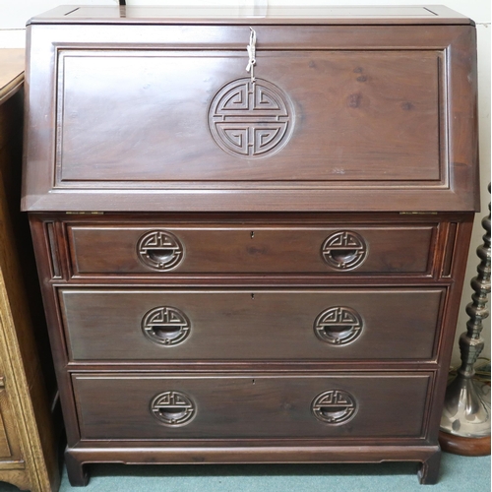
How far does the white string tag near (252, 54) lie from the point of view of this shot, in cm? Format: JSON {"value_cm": 167.2}
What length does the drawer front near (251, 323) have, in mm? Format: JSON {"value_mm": 793}
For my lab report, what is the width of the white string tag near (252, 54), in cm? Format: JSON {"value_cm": 1.4}
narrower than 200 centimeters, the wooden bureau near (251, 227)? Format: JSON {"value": true}
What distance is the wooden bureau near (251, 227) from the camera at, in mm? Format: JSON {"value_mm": 1700}
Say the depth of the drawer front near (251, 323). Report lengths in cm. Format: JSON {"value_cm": 180.2}
